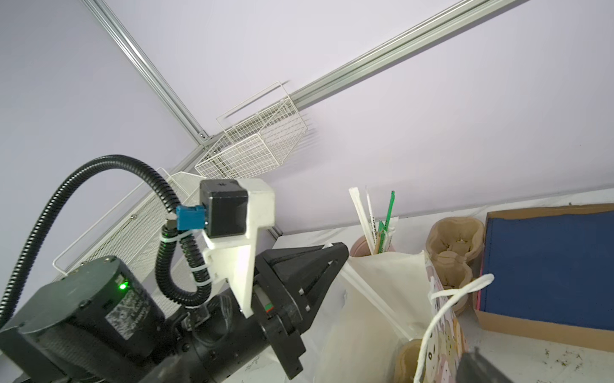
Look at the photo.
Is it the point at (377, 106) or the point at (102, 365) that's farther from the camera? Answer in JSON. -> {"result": "point at (377, 106)"}
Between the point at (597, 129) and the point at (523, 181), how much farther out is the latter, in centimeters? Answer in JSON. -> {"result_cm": 11.0}
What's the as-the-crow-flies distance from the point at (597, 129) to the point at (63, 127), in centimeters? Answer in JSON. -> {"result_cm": 109.2}
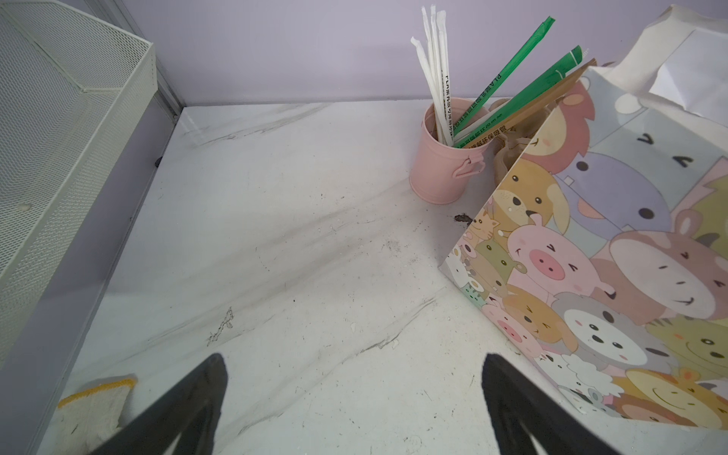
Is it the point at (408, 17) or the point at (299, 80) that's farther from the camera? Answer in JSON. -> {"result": "point at (299, 80)"}
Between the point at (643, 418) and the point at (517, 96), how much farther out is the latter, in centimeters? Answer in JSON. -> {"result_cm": 7.3}
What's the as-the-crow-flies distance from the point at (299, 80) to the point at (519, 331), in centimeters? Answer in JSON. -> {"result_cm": 54.6}
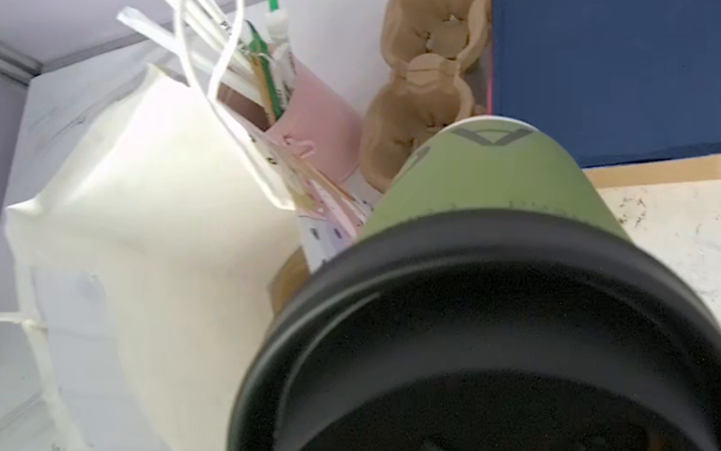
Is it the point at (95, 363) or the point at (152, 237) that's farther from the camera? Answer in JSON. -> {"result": "point at (152, 237)"}
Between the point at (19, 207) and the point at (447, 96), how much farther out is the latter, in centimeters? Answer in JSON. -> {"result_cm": 13.8}
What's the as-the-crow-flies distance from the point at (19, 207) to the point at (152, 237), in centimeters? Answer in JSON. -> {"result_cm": 8.0}
